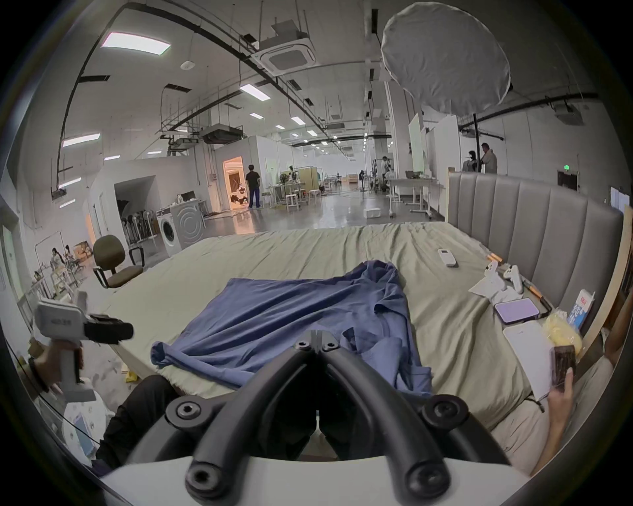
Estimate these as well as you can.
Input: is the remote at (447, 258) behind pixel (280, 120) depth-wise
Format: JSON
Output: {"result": false}
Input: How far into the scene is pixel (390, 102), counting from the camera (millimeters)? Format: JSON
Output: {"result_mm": 4337}
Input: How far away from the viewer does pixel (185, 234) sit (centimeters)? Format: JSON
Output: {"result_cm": 242.2}
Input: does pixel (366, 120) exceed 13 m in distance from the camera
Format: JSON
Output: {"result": false}
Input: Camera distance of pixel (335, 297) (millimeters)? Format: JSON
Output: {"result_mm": 508}
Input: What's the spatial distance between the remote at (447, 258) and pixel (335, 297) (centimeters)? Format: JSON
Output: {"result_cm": 48.1}
